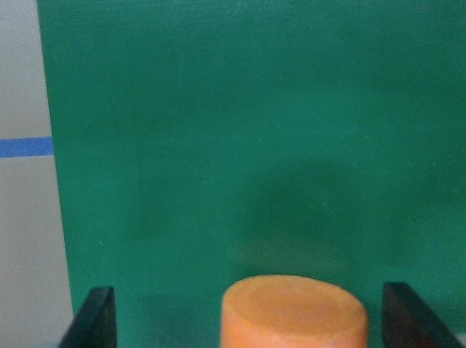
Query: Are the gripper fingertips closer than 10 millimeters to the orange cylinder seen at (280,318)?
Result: nope
